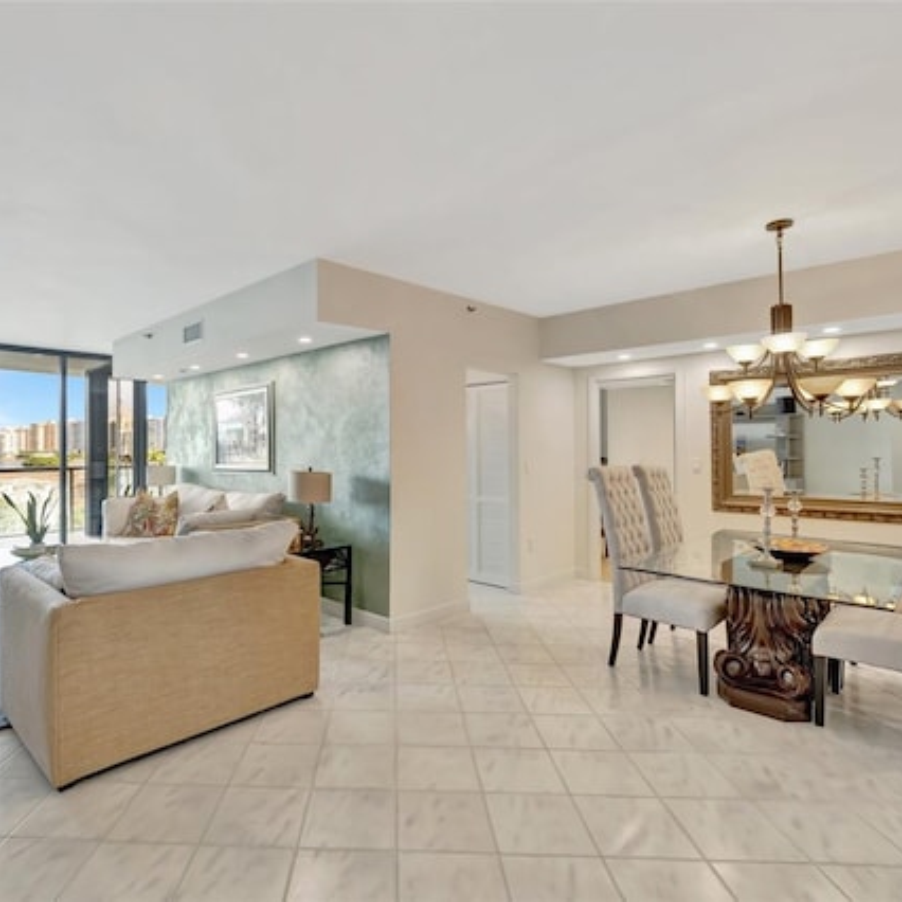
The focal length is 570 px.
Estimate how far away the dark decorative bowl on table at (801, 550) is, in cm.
304.1
